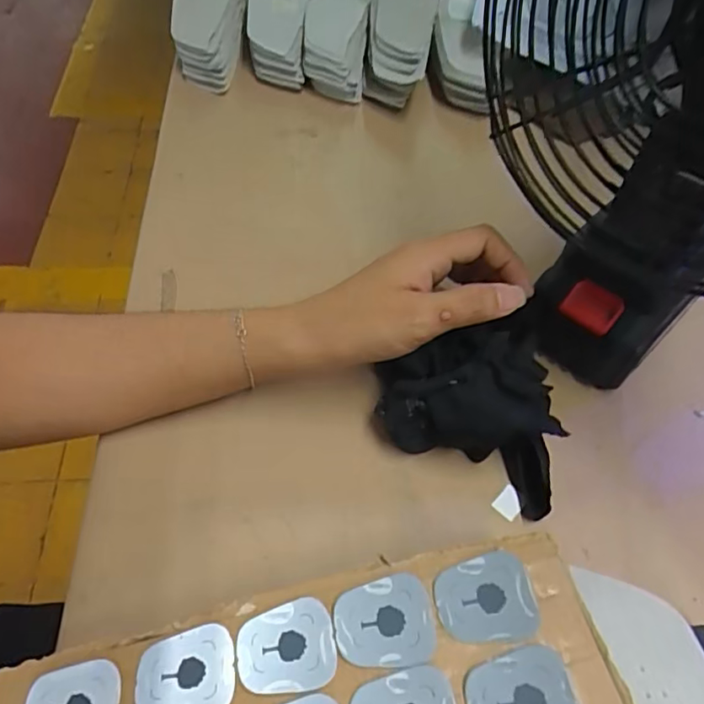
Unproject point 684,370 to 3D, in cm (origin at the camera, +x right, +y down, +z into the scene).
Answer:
(21.3, 1.3, 37.1)

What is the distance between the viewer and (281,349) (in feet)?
0.981

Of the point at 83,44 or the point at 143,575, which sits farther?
the point at 83,44

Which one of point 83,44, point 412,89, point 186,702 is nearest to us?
point 186,702

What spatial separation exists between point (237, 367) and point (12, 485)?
1.018 meters

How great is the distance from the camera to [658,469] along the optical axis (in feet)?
1.091

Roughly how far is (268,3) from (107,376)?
452 mm

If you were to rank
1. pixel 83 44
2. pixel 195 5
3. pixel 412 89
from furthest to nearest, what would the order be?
pixel 83 44
pixel 195 5
pixel 412 89

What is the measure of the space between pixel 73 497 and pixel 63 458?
0.083m

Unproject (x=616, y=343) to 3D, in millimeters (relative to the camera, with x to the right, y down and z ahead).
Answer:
(149, -4, 328)

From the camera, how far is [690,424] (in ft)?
1.152

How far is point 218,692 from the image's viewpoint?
0.206m

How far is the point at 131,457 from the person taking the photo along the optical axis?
1.038 ft

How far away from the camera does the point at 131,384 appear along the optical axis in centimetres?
30.3

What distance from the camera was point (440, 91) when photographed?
544mm

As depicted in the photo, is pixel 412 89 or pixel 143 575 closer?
pixel 143 575

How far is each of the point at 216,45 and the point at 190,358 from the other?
1.212 feet

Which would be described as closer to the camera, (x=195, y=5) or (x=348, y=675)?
(x=348, y=675)

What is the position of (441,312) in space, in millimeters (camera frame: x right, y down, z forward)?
(45, -19, 289)

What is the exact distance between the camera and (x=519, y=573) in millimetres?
225

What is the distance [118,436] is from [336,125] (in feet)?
1.123

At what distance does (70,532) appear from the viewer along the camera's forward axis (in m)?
1.105

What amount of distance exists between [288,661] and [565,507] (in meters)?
0.172
